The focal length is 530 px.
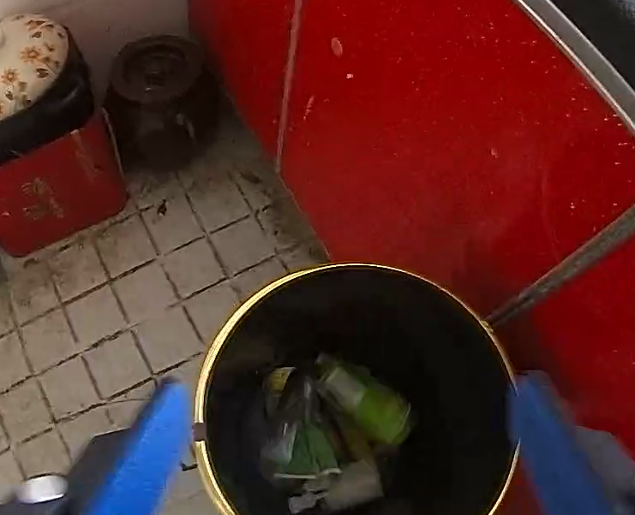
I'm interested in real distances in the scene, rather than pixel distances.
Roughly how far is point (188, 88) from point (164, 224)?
0.848ft

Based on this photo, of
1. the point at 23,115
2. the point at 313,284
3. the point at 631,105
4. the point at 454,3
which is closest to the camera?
the point at 631,105

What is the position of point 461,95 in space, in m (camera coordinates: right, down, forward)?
(0.107, -0.122, 0.372)

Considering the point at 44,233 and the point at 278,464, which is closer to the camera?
the point at 278,464

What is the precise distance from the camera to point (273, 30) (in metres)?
0.63

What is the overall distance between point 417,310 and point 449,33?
0.752 ft

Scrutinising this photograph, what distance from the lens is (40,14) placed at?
746 millimetres

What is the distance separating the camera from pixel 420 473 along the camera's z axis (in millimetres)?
530

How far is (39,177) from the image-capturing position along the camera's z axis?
72.8 cm

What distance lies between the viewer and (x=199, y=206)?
0.97m

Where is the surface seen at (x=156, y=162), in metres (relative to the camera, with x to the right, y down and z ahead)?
(-0.298, -0.173, 0.927)

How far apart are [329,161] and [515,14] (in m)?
0.40

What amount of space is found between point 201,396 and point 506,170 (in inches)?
10.73

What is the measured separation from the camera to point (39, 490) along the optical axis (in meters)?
0.08

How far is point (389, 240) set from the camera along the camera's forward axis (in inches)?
23.97

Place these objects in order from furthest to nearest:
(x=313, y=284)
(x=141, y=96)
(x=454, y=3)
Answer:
(x=141, y=96)
(x=313, y=284)
(x=454, y=3)

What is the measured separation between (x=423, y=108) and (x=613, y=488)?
1.286 feet

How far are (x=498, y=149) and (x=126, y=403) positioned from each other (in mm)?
712

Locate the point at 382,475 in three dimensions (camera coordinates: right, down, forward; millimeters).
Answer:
(71, 245, 552)

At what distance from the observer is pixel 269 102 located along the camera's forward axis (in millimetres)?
754

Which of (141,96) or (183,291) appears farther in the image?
(183,291)

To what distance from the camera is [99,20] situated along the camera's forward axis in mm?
834

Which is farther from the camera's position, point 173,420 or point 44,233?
point 44,233
